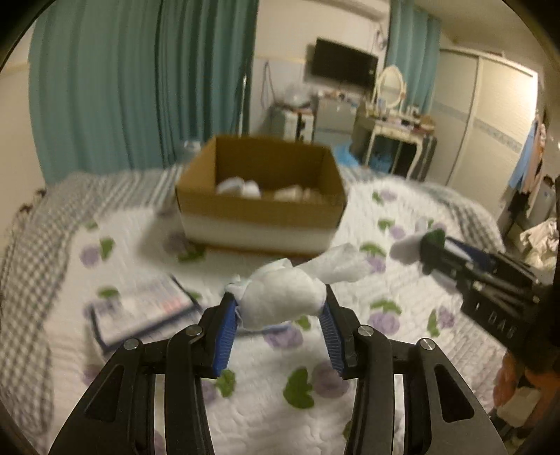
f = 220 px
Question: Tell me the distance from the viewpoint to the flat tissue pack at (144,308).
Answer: Relative to the camera, the flat tissue pack at (144,308) sits at a depth of 17.0 centimeters.

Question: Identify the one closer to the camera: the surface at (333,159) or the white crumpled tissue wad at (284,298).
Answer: Comparing how far the surface at (333,159) and the white crumpled tissue wad at (284,298) are from the camera, the nearer is the white crumpled tissue wad at (284,298).

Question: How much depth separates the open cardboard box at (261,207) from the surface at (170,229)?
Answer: Behind the open cardboard box at (261,207), at a greater camera distance, sits the surface at (170,229), by 7.3 centimeters.

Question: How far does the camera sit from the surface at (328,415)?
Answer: Looking through the camera, the surface at (328,415) is about 15.9 centimeters away.

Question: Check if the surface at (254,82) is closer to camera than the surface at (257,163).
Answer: No.

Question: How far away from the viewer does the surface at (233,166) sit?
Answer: The surface at (233,166) lies at roughly 40.3 centimeters from the camera.

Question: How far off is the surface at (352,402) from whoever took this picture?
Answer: Along the camera's viewing axis, the surface at (352,402) is 16.9 centimeters out.

